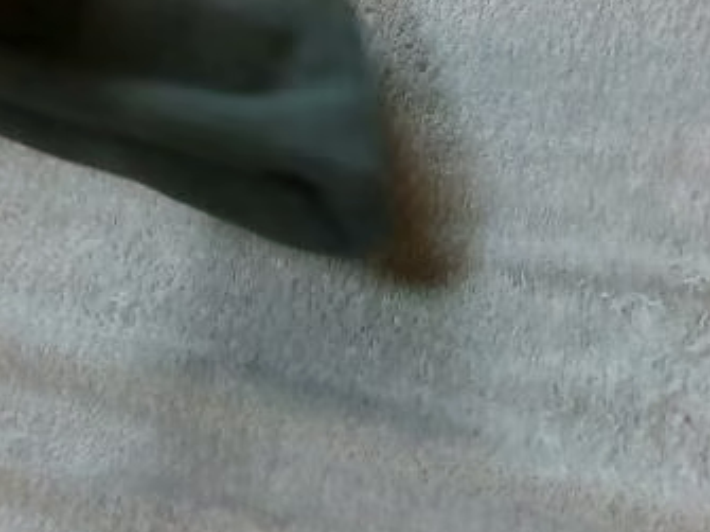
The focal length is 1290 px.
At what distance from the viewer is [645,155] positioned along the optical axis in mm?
369

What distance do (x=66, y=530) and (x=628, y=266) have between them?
0.702 ft

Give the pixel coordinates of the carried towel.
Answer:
[155, 9]

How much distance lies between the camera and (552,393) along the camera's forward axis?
36.2 cm

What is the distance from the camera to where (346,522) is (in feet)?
1.273

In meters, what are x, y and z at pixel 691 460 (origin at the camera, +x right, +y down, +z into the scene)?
(0.089, 0.052, 0.335)

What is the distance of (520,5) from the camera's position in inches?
16.20

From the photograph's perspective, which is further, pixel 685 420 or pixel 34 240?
pixel 34 240

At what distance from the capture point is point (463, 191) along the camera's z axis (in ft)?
1.313

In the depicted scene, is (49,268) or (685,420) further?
(49,268)

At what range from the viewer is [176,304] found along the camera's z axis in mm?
453

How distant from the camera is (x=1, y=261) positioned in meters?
0.504

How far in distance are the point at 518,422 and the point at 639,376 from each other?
0.125ft

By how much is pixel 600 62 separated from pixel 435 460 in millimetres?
130

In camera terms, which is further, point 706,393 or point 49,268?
point 49,268

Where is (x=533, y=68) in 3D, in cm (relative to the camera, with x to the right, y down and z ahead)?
(5.5, -6.1, 40.2)

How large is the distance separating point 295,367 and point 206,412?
0.037 m

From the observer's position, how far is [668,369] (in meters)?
0.346
